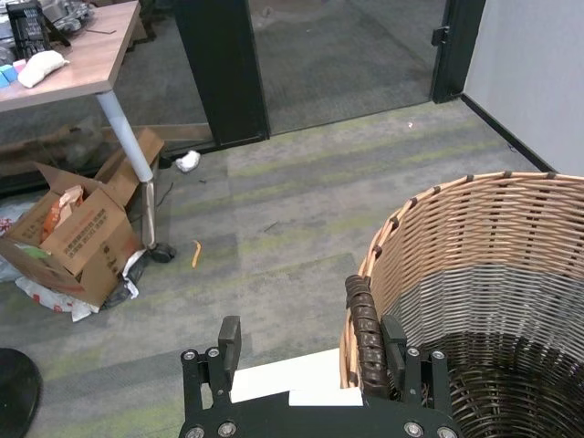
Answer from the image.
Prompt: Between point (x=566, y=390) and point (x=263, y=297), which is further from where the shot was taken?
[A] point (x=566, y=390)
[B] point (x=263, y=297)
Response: B

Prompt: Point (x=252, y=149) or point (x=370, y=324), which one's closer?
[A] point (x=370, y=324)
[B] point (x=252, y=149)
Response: A

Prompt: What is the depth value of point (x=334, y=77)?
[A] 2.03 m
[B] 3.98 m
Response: A

